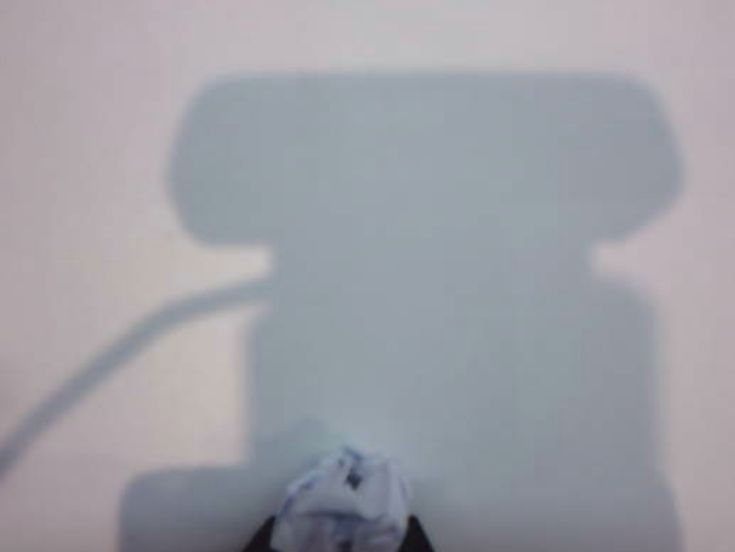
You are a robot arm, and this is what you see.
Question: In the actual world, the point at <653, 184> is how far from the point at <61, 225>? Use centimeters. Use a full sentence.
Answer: The distance from the point at <653, 184> to the point at <61, 225> is 9.9 centimeters.

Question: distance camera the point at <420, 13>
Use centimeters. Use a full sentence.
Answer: In this image, the depth of the point at <420, 13> is roughly 10.9 centimeters.

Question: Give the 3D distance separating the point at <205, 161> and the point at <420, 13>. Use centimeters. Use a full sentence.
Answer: Between the point at <205, 161> and the point at <420, 13>, the distance is 4.3 centimeters.

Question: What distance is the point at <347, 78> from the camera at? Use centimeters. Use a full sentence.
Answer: The camera's distance to the point at <347, 78> comes out to 10.9 centimeters.

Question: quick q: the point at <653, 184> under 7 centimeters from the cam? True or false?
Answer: false

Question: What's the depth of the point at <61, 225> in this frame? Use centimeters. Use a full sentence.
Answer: The point at <61, 225> is at a depth of 11.0 centimeters.

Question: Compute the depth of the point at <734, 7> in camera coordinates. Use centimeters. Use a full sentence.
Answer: The range from the camera to the point at <734, 7> is 10.7 centimeters.

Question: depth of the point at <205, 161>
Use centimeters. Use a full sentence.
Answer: Judging by eye, the point at <205, 161> is 11.0 centimeters from the camera.

